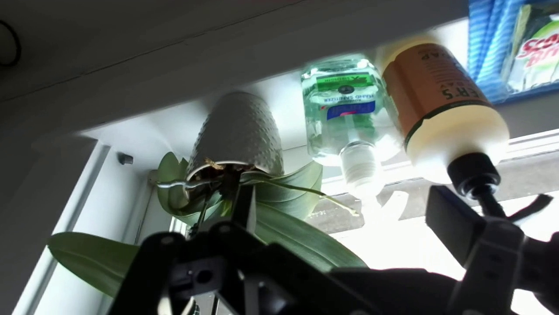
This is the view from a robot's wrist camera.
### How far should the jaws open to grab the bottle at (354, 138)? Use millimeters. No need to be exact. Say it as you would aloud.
Sixty-five millimetres

